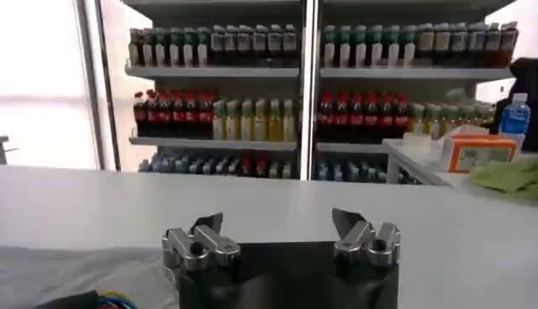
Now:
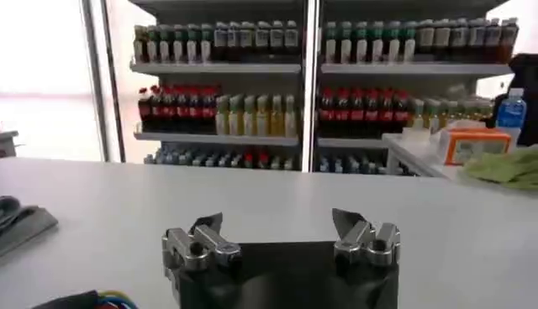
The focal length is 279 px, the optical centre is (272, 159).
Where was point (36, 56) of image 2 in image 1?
[30, 59]
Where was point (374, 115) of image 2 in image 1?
[374, 120]
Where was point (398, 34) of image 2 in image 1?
[397, 38]
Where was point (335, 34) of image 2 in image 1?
[334, 37]
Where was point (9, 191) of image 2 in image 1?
out of view
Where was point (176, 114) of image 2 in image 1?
[172, 119]
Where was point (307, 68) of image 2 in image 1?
[305, 72]
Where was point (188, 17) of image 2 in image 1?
[184, 20]
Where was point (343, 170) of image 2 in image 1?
[342, 176]
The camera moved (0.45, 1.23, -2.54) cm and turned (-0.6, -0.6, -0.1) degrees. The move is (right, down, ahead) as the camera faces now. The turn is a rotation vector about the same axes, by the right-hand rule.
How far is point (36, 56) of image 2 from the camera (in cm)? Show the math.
Match in image 1: (30, 59)
Lens distortion: small
With the camera's turn undone = (30, 59) rotated by (0.6, 0.6, 0.1) degrees = (34, 56)
Disparity in x = 34 − 36 = -2 px, too small to triangulate
Estimated depth ≈ 212.2 cm
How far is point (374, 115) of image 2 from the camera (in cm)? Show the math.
Match in image 1: (374, 120)
Lens distortion: small
With the camera's turn undone = (374, 120) rotated by (0.6, 0.6, 0.1) degrees = (378, 117)
Disparity in x = 378 − 374 = 4 px, too small to triangulate
Estimated depth ≈ 135.2 cm
